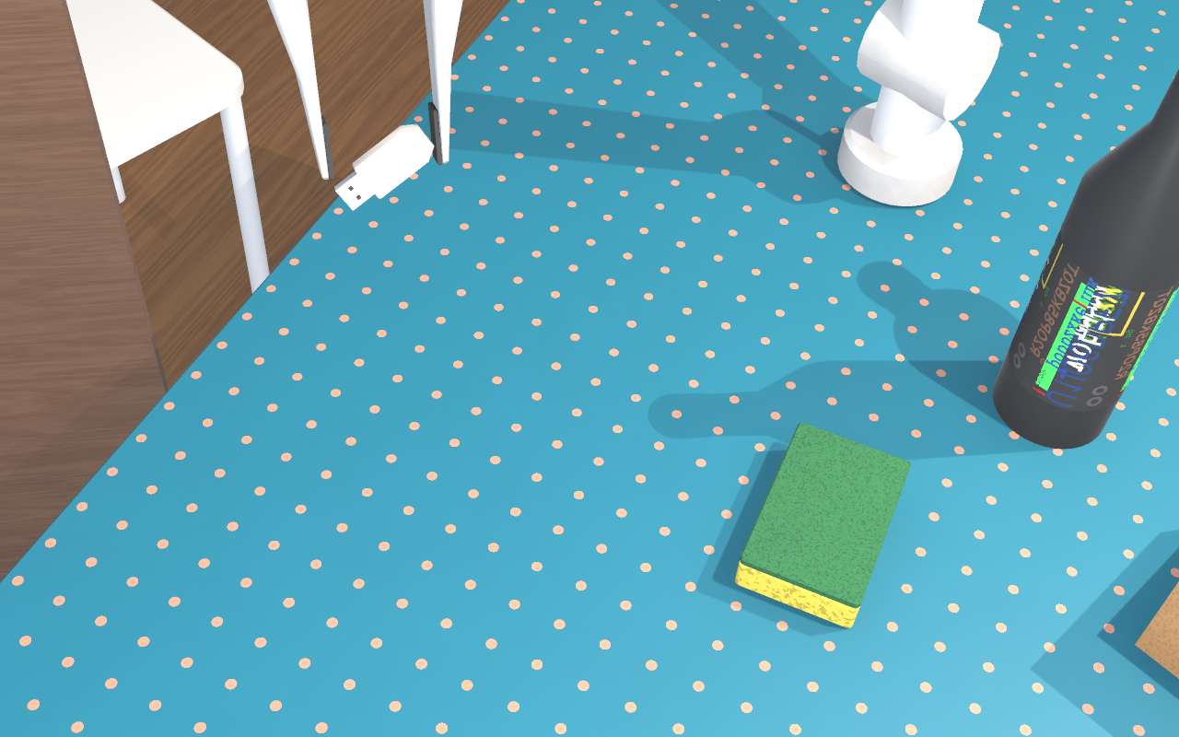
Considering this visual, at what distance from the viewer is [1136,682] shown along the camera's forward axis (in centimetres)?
83.2

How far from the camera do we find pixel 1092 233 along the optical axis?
2.678 feet

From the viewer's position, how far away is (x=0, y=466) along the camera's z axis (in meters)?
1.237

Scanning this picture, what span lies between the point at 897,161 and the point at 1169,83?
302 millimetres

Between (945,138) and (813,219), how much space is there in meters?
0.120

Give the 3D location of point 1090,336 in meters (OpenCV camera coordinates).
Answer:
(0.300, -0.019, 0.860)

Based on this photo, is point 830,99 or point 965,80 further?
point 830,99

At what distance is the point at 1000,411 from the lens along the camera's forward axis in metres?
0.953

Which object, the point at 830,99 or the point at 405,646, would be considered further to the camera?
the point at 830,99

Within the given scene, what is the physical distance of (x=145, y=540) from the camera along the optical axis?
2.808 feet

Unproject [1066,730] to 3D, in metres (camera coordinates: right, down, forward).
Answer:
(0.269, 0.204, 0.810)

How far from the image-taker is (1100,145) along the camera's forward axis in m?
1.142

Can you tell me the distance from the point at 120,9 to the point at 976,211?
3.937 feet

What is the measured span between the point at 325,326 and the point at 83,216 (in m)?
0.214

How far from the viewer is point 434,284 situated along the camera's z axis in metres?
1.003

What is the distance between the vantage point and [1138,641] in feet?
2.768
